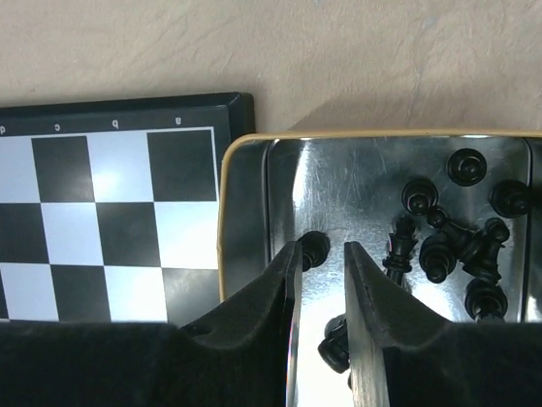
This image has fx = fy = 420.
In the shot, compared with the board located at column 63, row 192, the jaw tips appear lower.
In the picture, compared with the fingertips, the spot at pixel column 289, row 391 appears lower.
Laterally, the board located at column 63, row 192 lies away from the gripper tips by 0.12 metres to the left.
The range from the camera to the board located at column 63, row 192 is 0.20 metres.
